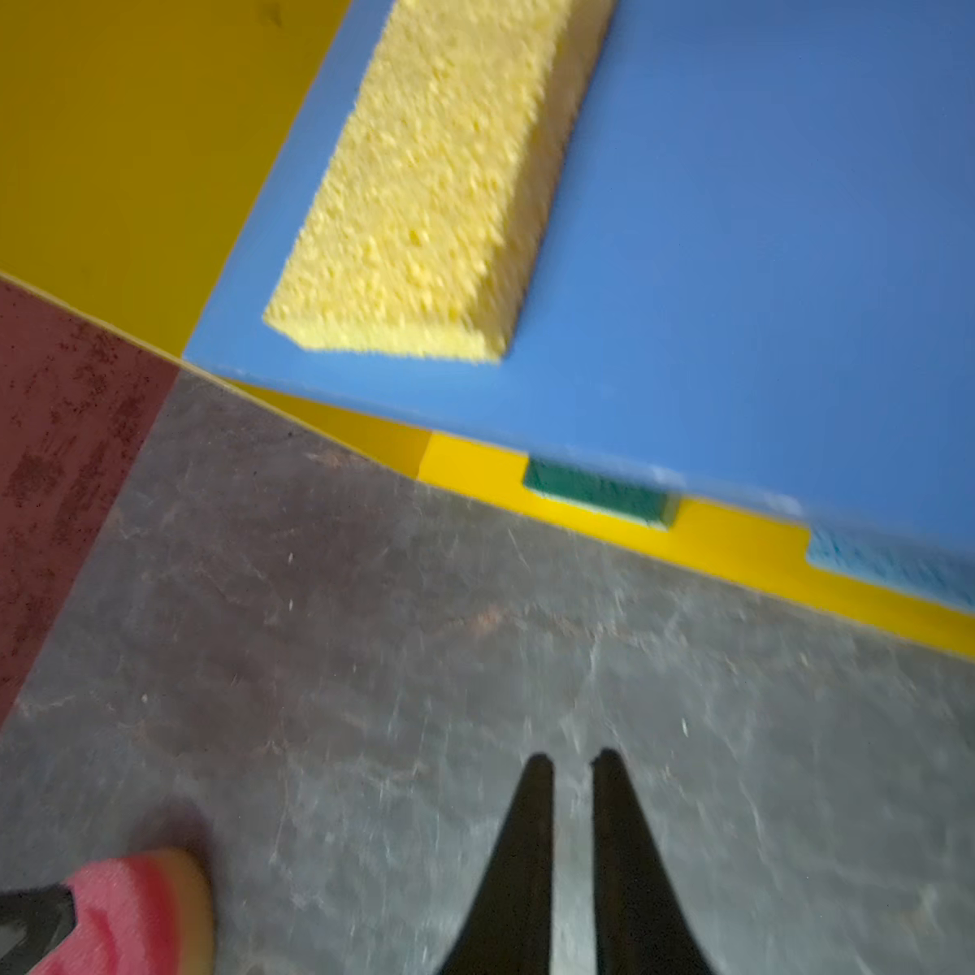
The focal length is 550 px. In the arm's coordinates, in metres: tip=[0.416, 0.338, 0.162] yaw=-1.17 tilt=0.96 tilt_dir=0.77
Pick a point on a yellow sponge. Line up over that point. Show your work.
Yellow sponge: pixel (415, 249)
Spot straight below the gripper: (729, 747)
Gap right in the image ≈ -0.029 m
Gap up in the image ≈ 0.110 m
Image right, in the arm's axes = (cos(yaw), sin(yaw)) = (cos(-1.17), sin(-1.17)) = (0.390, -0.921)
Image up, in the arm's axes = (-sin(yaw), cos(yaw)) = (0.921, 0.390)
Move = gap right * image right + gap up * image up = -0.029 * (0.390, -0.921) + 0.110 * (0.921, 0.390) = (0.090, 0.070) m
Goal = tip + move = (0.416, 0.338) + (0.090, 0.070) = (0.506, 0.408) m
Distance to move = sqrt(0.090^2 + 0.070^2) = 0.114 m
Lined up before the move (within 0.02 m)? 0.114 >= 0.02, so no
